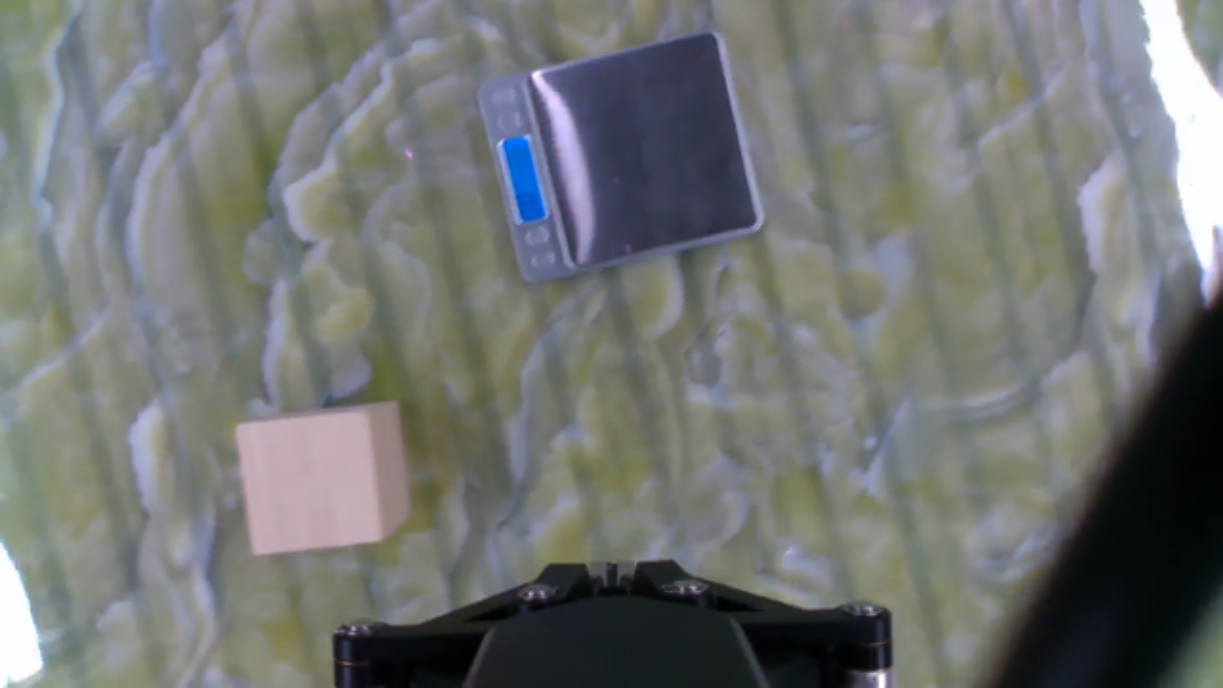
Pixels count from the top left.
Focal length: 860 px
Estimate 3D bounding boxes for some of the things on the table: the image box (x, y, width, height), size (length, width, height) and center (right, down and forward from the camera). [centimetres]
wooden cube: [237, 401, 172, 153]; [6.5, 6.2, 6.0]; [-13.5, 6.2, 42.4] cm

